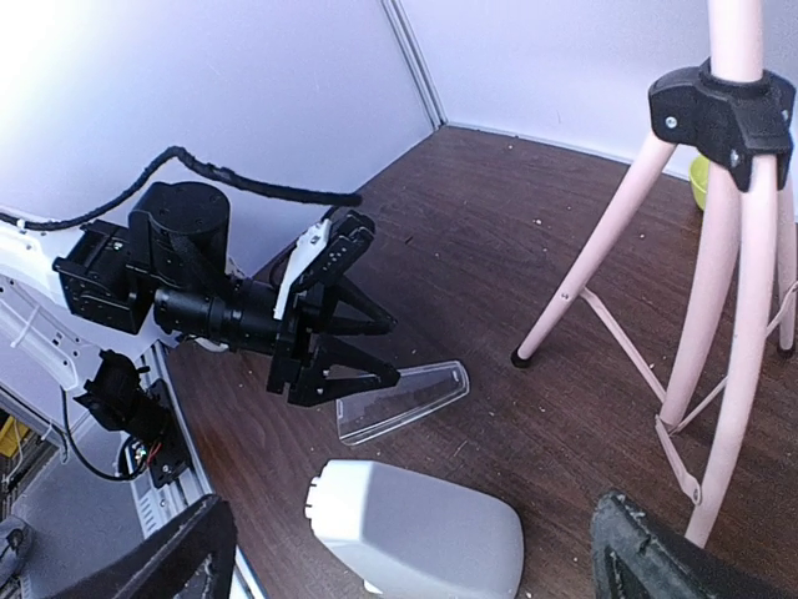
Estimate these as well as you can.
The arm brings its fingertips to the pink stand at (752, 221) by translating the gripper 0.111 m to the right, 0.068 m up and 0.043 m forward.
